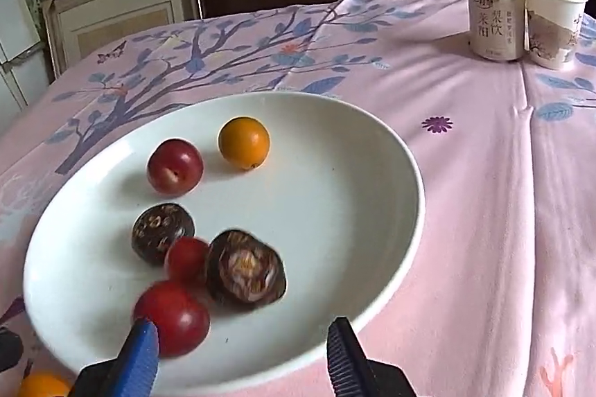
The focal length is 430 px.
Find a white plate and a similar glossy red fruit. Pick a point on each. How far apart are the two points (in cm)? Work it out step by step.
White plate: pixel (335, 197), depth ≈ 27.5 cm
Similar glossy red fruit: pixel (173, 169), depth ≈ 29.3 cm
Offset across the image ≈ 11.1 cm
Depth offset = 29.3 − 27.5 = 1.8 cm
Total distance = √(offset across the image² + depth offset²) = √(11.1² + 1.8²) = 11.2 cm
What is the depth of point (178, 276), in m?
0.228
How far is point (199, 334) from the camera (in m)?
0.200
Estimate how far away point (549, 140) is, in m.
0.266
